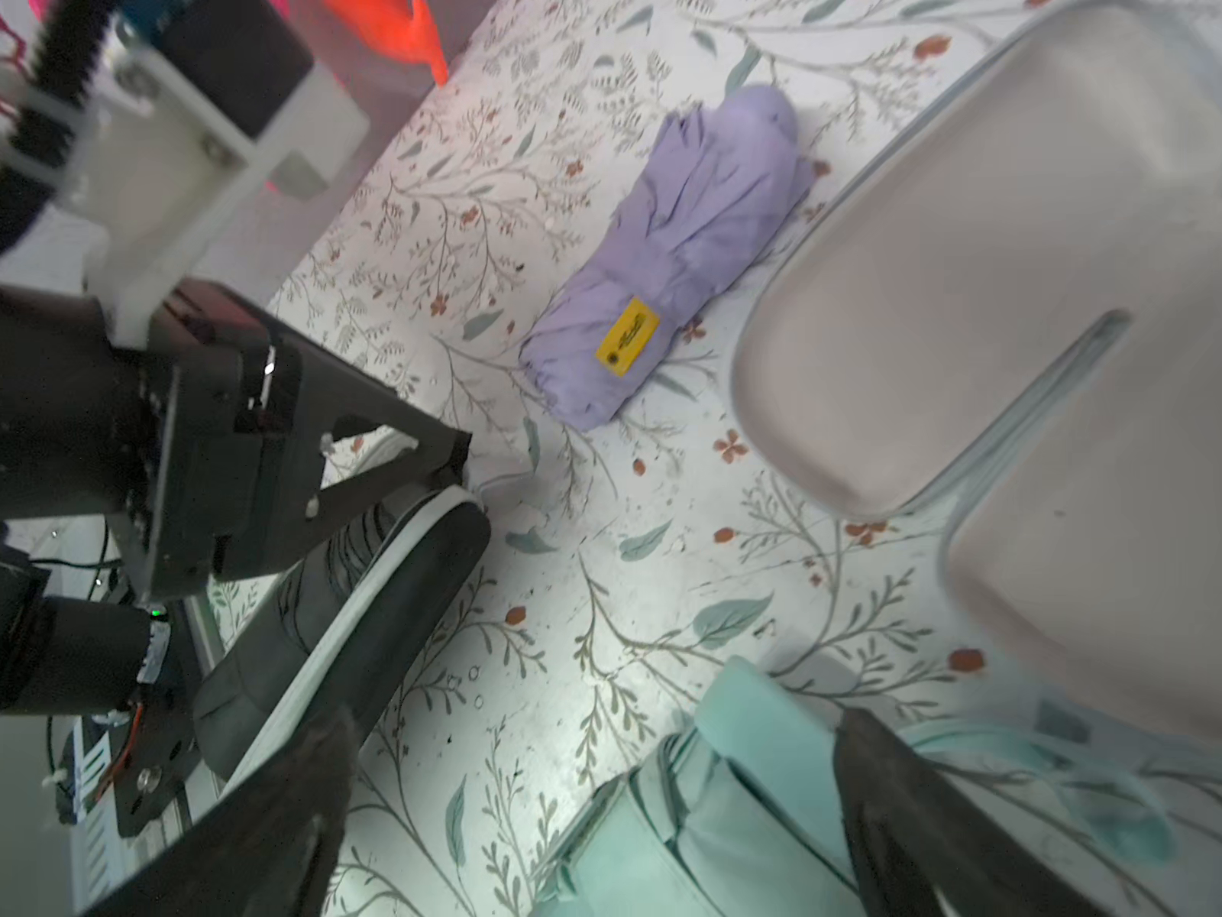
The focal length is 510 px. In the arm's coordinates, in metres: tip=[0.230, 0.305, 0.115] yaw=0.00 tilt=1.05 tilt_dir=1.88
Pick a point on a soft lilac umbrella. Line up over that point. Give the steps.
Soft lilac umbrella: at (716, 192)
Where the gripper would land: (712, 748)
Gap right in the image ≈ 0.028 m
Gap up in the image ≈ 0.195 m
Image right, in the arm's axes = (cos(yaw), sin(yaw)) = (cos(0.00), sin(0.00)) = (1.000, 0.000)
Image up, in the arm's axes = (-sin(yaw), cos(yaw)) = (0.000, 1.000)
Move = gap right * image right + gap up * image up = 0.028 * (1.000, 0.000) + 0.195 * (0.000, 1.000) = (0.028, 0.195) m
New position = tip + move = (0.230, 0.305) + (0.028, 0.195) = (0.258, 0.500) m
Distance to move = sqrt(0.028^2 + 0.195^2) = 0.197 m
Lined up already (within 0.02 m)? 0.197 >= 0.02, so no
